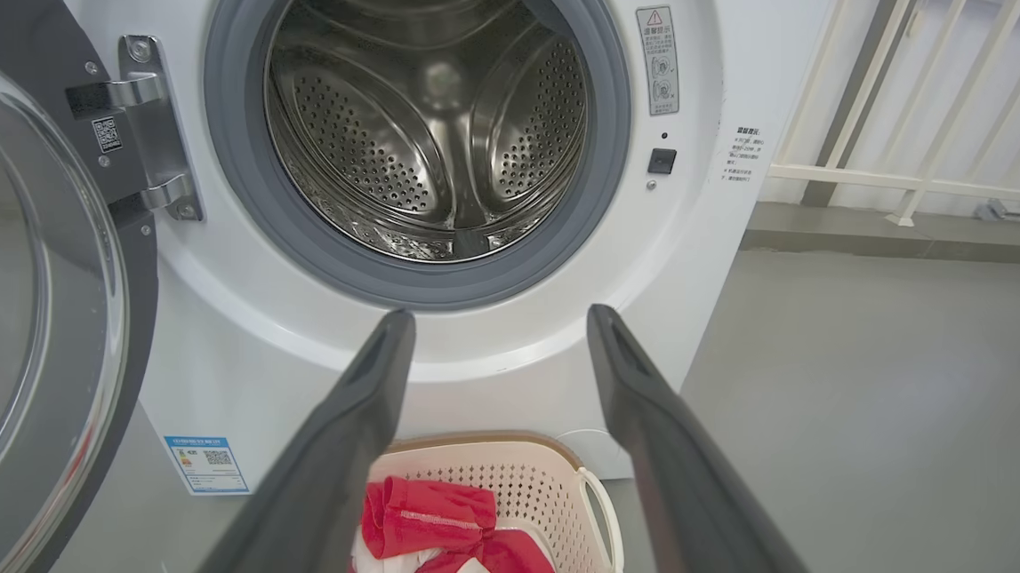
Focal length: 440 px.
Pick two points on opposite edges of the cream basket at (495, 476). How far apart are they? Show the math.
Physical span ~ 23.6 cm
Edges: (418, 439), (621, 538)
Span in pixels = sqrt((621 - 418)**2 + (538 - 439)**2) = 226 px
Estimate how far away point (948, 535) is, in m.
0.602
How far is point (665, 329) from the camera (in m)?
0.466
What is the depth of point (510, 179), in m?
0.744
